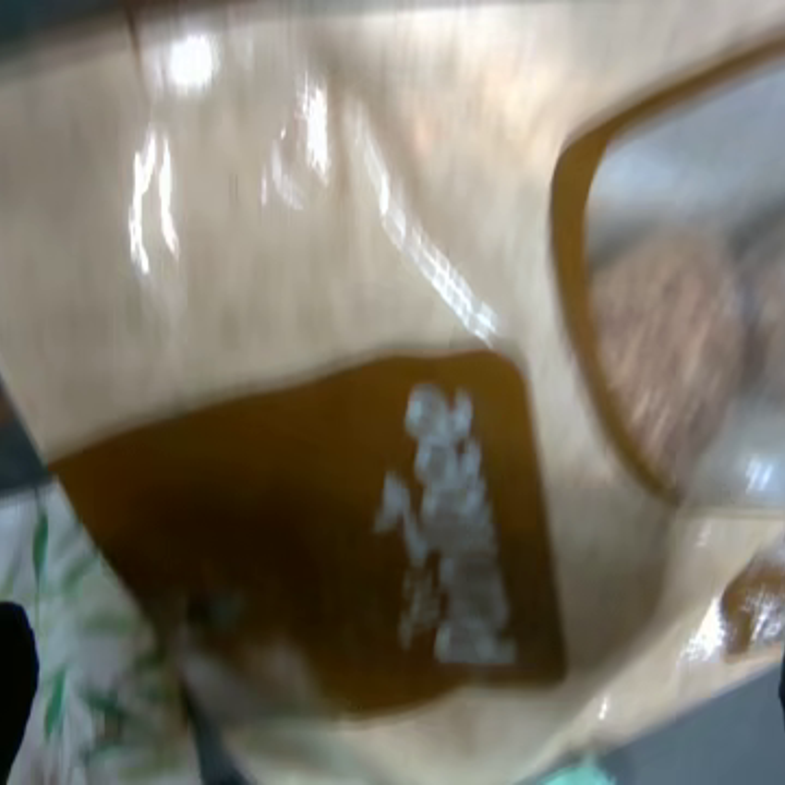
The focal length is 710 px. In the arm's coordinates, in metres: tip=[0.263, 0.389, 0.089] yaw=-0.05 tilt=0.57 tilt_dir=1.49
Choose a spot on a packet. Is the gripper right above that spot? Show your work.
Packet: at (230, 195)
Going straight down, the gripper lands at: (392, 612)
Offset right in the picture ≈ -0.021 m
Offset up in the picture ≈ 0.058 m
Picture right, in the arm's axes = (cos(yaw), sin(yaw)) = (cos(-0.05), sin(-0.05)) = (0.999, -0.050)
Picture up, in the arm's axes = (-sin(yaw), cos(yaw)) = (0.050, 0.999)
Move = offset right × picture right + offset up × picture up = -0.021 × (0.999, -0.050) + 0.058 × (0.050, 0.999) = (-0.018, 0.059) m
Target = tip + move = (0.263, 0.389) + (-0.018, 0.059) = (0.245, 0.448) m
Distance to move = √((-0.018)² + 0.059²) = 0.062 m
Lined up (within 0.02 m)? 0.062 ≥ 0.02, so no
